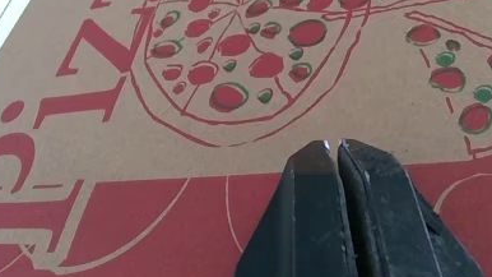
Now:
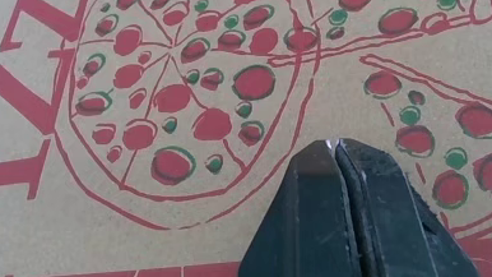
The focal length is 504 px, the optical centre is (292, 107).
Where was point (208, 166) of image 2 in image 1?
[259, 98]
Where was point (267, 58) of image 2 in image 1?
[321, 14]
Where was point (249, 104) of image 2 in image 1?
[301, 49]
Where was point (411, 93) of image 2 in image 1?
[448, 42]
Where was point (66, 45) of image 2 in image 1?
[148, 4]
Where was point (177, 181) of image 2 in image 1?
[231, 109]
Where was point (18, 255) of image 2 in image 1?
[89, 164]
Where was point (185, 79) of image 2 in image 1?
[247, 30]
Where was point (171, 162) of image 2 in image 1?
[227, 95]
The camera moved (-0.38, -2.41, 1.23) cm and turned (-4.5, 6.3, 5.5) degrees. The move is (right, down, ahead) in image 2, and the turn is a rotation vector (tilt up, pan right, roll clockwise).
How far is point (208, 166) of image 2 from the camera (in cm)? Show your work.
Same point in image 1: (259, 98)
Lens distortion: small
Corrected for the turn = (259, 98) rotated by (4.5, -6.3, -5.5) degrees = (200, 64)
Disparity in y = 64 - 166 = -102 px
Pixels from centre = 64 - 107 = -43 px
Depth = (focal length · move down - pixels from centre · move ahead) / disparity = (504 · (-2.41) - (-43) · 1.23) / (-102) = (-1214.64 - (-52.89)) / (-102) = -1161.75 / (-102) = 11.4 cm
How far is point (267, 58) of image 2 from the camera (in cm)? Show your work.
Same point in image 1: (321, 14)
Lens distortion: small
Corrected for the turn = (321, 14) rotated by (4.5, -6.3, -5.5) degrees = (254, -27)
Disparity in y = -27 - 58 = -85 px
Pixels from centre = -27 - 107 = -134 px
Depth = (focal length · move down - pixels from centre · move ahead) / disparity = (504 · (-2.41) - (-134) · 1.23) / (-85) = (-1214.64 - (-164.82)) / (-85) = -1049.82 / (-85) = 12.4 cm
